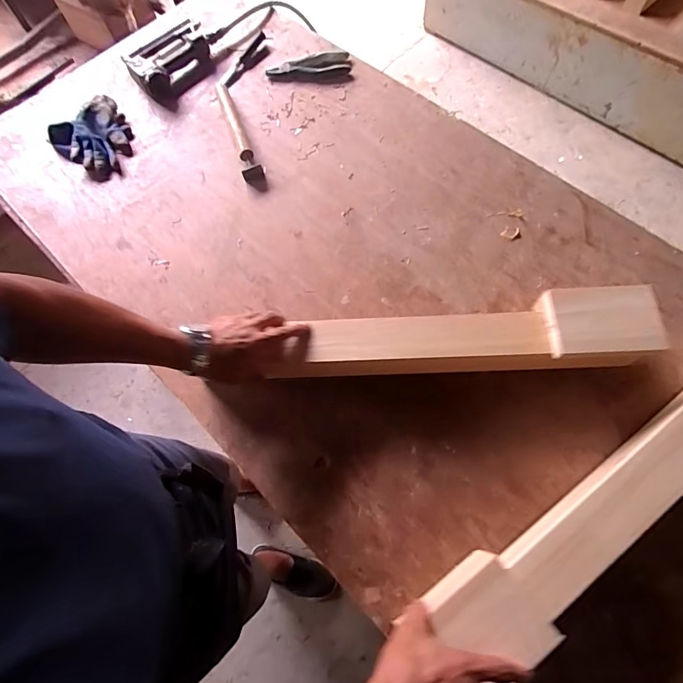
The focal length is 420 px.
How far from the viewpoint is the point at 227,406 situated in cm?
73.3

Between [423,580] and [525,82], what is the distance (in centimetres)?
237.5

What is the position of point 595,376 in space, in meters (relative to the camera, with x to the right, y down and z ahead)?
(0.429, 0.060, 0.718)

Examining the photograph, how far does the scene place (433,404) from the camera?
0.718 metres

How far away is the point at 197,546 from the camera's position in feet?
1.652

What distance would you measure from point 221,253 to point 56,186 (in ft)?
1.489

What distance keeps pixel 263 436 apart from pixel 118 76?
105.0cm

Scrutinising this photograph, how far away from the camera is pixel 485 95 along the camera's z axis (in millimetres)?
2176

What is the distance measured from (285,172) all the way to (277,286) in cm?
29.1

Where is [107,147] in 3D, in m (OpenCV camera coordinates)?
(-0.544, -0.452, 0.986)

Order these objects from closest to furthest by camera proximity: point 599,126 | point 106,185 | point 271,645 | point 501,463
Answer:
point 501,463 < point 106,185 < point 271,645 < point 599,126

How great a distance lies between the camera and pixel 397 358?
663 mm

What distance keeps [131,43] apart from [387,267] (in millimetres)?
972

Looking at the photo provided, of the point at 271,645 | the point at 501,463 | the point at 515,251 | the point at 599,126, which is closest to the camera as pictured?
the point at 501,463

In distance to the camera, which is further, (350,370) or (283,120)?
(283,120)

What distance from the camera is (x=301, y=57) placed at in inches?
42.83

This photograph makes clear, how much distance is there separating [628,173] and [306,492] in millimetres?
2100

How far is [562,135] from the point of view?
2.028 metres

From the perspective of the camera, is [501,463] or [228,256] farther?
[228,256]

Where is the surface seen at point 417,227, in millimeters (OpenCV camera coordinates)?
(155, -233, 869)

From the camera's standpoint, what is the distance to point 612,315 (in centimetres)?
64.0

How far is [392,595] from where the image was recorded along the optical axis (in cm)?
60.3

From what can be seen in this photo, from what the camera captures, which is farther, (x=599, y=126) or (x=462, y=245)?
(x=599, y=126)
